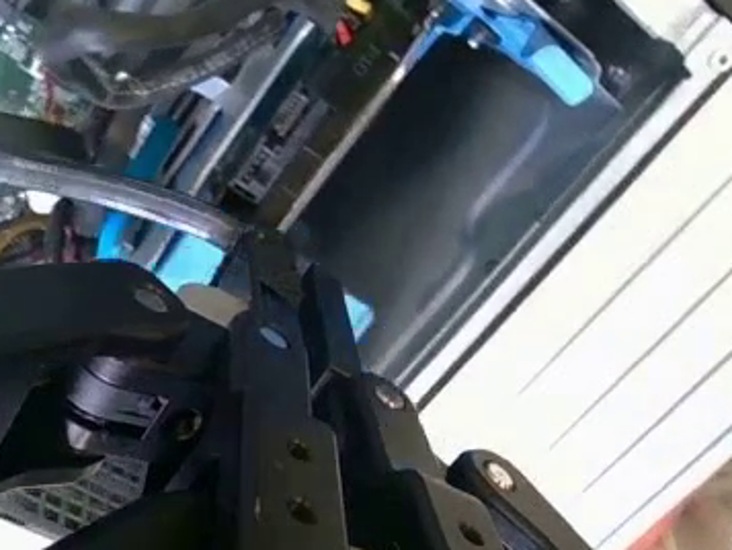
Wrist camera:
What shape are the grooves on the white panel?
Long, straight, parallel lines
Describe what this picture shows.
A black robotic gripper is reaching into an open case of electronics, with cables, blue parts and a dark bay inside, next to a white panel with grooves.
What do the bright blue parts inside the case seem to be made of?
They seem to be made of plastic.
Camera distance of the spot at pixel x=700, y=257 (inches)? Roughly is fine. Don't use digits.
sixteen inches
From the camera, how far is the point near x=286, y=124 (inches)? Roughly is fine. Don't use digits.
seven inches
